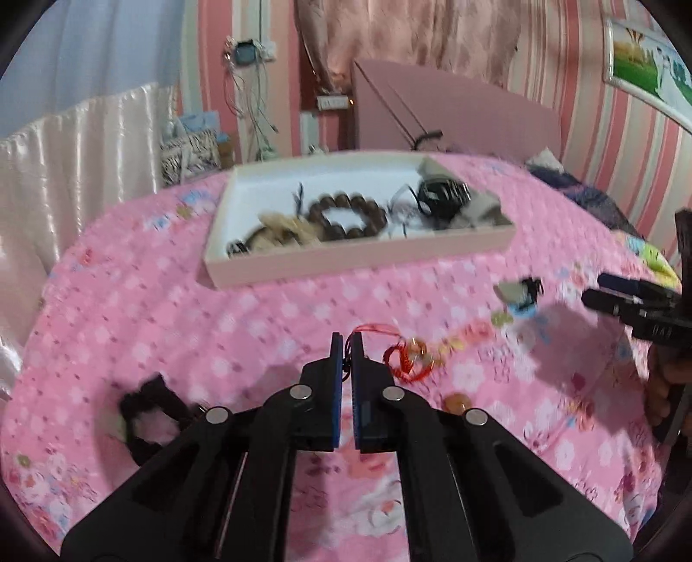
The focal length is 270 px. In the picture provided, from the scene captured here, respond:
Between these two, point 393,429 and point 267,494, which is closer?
point 267,494

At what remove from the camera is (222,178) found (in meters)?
0.39

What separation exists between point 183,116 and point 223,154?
342 mm

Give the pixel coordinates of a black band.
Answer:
(145,406)

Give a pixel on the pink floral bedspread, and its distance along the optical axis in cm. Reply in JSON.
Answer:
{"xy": [303, 311], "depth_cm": 20.3}

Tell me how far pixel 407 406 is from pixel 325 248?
16.0 centimetres

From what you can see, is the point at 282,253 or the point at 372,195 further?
the point at 372,195

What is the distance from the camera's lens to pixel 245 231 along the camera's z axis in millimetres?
283

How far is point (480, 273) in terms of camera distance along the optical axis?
24.3cm

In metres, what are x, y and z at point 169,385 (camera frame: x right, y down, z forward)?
(-0.122, 0.075, 0.144)

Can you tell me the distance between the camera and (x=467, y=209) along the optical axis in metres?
0.27

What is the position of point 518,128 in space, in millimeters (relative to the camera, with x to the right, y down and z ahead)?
(1178, -1012, 1324)

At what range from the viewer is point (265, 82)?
884mm

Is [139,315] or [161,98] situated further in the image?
[161,98]

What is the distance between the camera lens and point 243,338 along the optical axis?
0.596ft

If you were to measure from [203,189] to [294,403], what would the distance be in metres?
0.38

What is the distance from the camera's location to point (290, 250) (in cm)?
20.7

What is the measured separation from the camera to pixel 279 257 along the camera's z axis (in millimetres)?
207

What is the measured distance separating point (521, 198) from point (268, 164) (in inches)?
16.98

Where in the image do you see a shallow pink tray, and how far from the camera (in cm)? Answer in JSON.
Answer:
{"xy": [359, 264], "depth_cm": 23.5}

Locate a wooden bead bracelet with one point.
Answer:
[346, 216]
